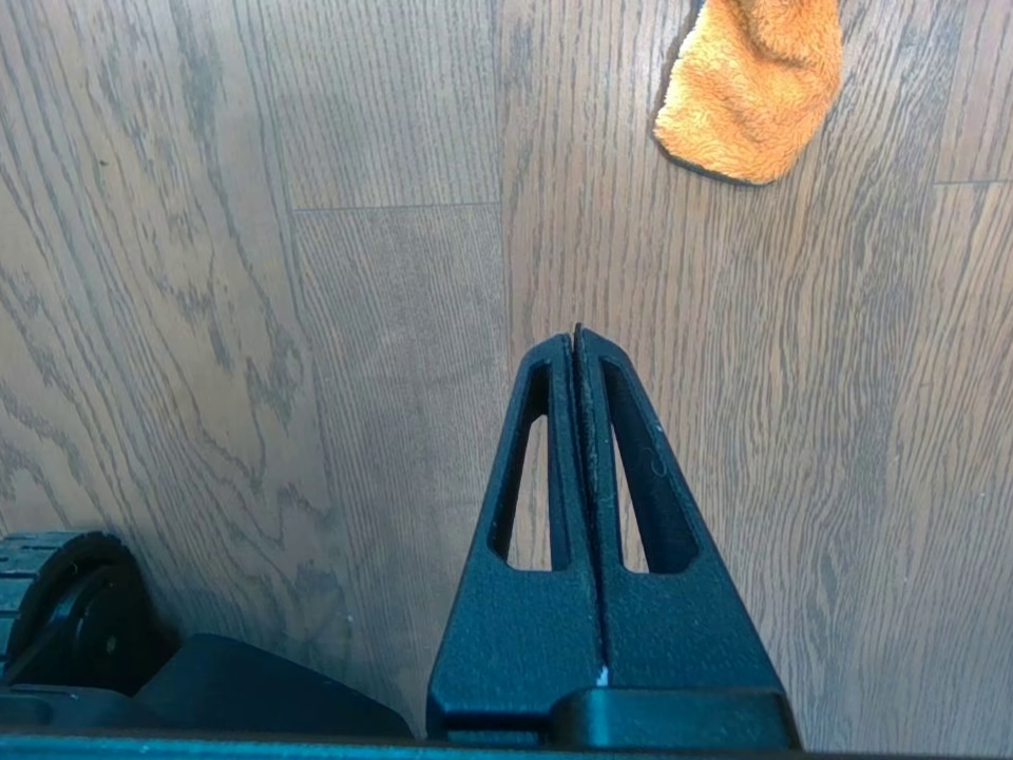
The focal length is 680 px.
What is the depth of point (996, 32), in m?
0.36
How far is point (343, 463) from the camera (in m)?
0.47
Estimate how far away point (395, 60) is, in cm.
37.4
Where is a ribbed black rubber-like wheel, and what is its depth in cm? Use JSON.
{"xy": [6, 589], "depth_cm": 39.3}
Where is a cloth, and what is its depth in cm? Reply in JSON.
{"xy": [752, 88], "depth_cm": 34.8}
